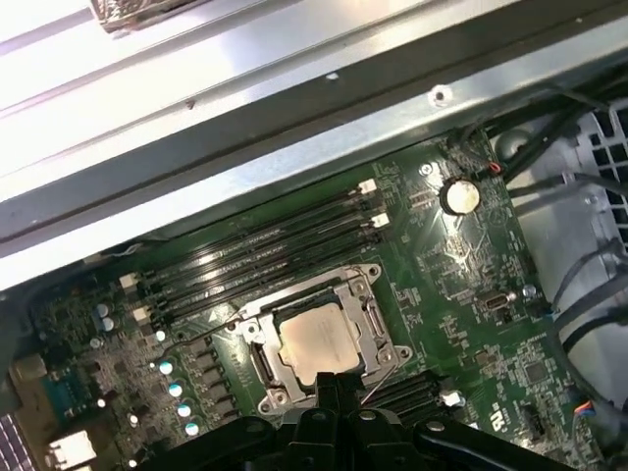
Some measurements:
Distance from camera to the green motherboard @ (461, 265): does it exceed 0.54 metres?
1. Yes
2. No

2

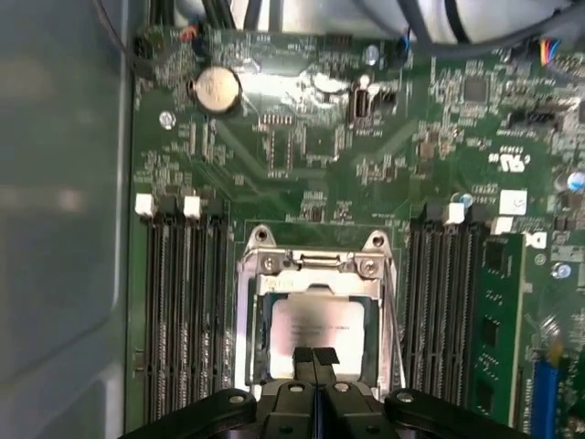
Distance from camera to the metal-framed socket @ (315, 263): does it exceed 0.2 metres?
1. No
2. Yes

1

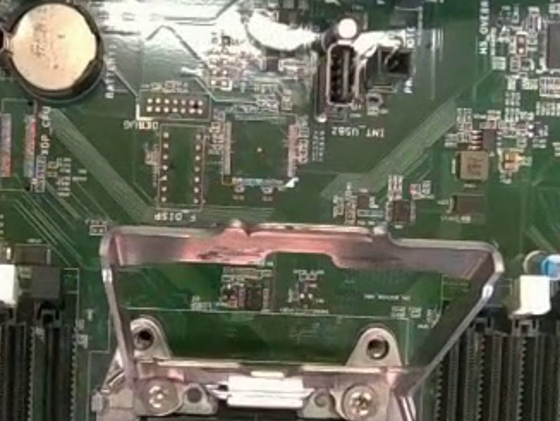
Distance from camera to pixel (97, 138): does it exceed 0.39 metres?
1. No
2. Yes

1

